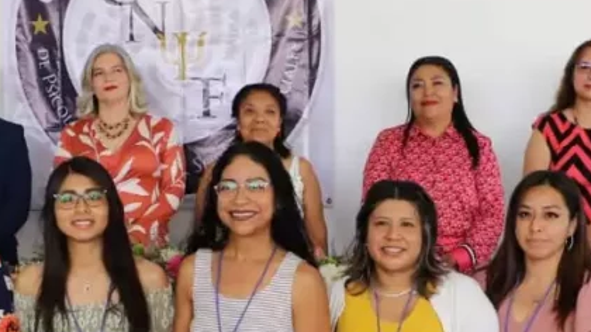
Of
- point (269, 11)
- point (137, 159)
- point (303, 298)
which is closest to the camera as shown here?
point (303, 298)

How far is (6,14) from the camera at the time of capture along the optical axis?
15.2 feet

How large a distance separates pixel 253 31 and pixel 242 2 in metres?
0.14

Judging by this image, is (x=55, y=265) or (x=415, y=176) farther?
(x=415, y=176)

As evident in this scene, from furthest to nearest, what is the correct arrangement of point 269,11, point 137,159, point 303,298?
point 269,11 → point 137,159 → point 303,298

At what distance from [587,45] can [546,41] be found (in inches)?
22.0

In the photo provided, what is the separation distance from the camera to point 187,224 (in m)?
4.64

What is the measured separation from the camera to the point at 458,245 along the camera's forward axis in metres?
3.83

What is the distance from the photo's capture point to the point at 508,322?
114 inches

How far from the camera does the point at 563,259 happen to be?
291 cm

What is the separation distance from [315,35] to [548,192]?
6.33 feet

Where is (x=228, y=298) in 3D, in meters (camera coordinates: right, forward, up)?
(-0.19, 2.89, -0.39)

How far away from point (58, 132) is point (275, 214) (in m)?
1.95

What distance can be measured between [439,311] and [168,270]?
930mm

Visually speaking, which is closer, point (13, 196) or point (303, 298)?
point (303, 298)

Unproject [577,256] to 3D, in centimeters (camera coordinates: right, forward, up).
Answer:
(80, 290, -26)

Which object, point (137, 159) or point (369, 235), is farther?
point (137, 159)

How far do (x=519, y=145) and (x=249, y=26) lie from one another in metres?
1.34

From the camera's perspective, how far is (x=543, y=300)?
2890 mm

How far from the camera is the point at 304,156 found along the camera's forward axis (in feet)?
15.1

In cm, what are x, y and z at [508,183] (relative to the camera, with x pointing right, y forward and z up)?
(98, 467, -8)

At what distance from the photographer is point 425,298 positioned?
2850 mm

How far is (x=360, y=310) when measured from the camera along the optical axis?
2.89 meters
